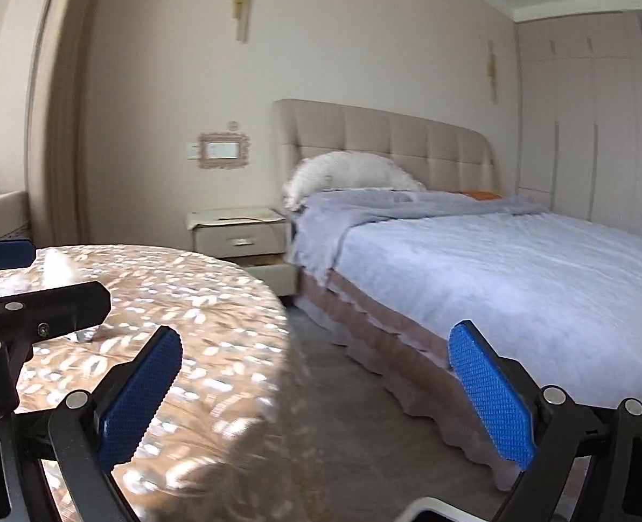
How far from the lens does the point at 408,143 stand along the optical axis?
2056mm

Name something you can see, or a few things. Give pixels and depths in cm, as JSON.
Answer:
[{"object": "tissue", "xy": [58, 266], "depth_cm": 39.0}]

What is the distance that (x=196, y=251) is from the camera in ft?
4.637

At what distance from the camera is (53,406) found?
195mm

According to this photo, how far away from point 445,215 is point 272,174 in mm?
974

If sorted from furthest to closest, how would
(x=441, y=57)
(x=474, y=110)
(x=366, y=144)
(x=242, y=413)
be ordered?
(x=474, y=110) → (x=441, y=57) → (x=366, y=144) → (x=242, y=413)

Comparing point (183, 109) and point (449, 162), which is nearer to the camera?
point (183, 109)

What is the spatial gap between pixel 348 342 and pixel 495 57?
2.930 meters

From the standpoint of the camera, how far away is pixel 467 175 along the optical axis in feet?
7.696

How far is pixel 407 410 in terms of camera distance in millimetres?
900

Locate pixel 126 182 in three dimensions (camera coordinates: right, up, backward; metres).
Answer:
(-1.010, 0.395, -1.479)

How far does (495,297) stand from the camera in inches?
25.43

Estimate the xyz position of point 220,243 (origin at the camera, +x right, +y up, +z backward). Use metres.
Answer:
(-0.454, 0.074, -1.447)

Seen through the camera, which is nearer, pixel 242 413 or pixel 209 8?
pixel 242 413

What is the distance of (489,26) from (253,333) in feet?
11.192

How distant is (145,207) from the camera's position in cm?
156.3

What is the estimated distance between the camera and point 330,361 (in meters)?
1.206

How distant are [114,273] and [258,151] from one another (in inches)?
55.03
